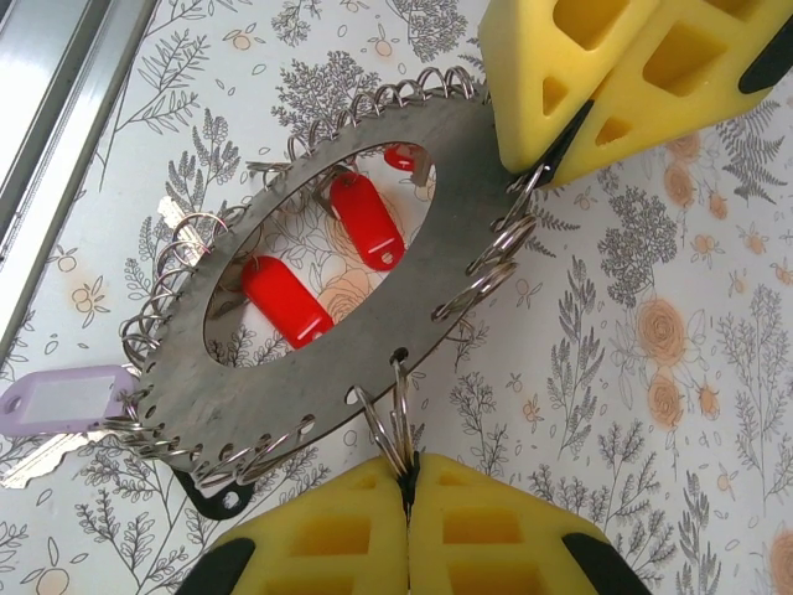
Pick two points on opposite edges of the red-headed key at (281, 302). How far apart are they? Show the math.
Physical size ≈ 1.9 cm
Endpoints: (265, 317), (301, 285)
Size in the image = √((301 − 265)² + (317 − 285)²) = 48 px
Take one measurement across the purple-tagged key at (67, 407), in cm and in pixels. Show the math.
Physical size ≈ 2.3 cm
Endpoints: (64, 369), (70, 433)
Size in the image = √((70 − 64)² + (433 − 369)²) = 64 px
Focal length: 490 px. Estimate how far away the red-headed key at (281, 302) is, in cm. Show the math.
Distance = focal length × physical size ÷ size in the image = 490 × 1.9 ÷ 48 = 19.4 cm
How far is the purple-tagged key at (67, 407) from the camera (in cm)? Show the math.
Distance = focal length × physical size ÷ size in the image = 490 × 2.3 ÷ 64 = 17.6 cm
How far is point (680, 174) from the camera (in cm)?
32.9
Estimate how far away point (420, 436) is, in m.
0.22
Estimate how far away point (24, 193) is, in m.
0.18
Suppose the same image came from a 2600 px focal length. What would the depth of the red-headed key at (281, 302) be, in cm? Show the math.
Distance = focal length × physical size ÷ size in the image = 2600 × 1.9 ÷ 48 = 102.9 cm
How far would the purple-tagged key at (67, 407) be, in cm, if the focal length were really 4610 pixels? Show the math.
Distance = focal length × physical size ÷ size in the image = 4610 × 2.3 ÷ 64 = 165.7 cm
